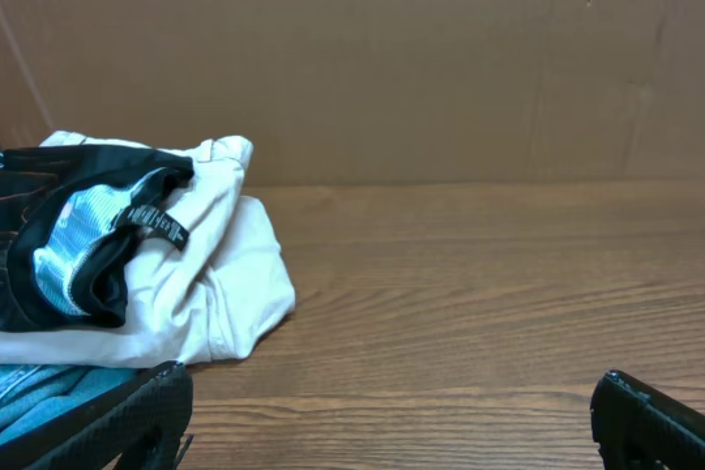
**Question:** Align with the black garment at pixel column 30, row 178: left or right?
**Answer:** Left.

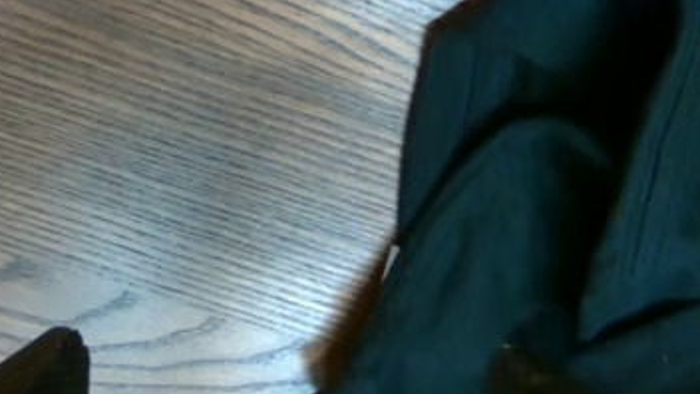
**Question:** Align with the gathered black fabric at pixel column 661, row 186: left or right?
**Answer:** Right.

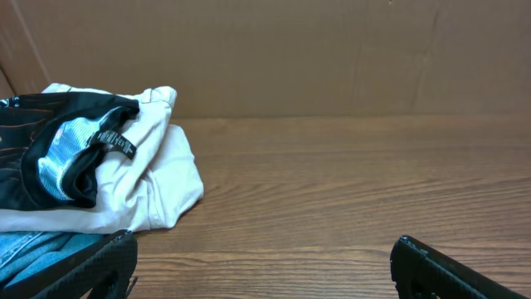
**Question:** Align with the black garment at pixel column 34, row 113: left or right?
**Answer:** Left.

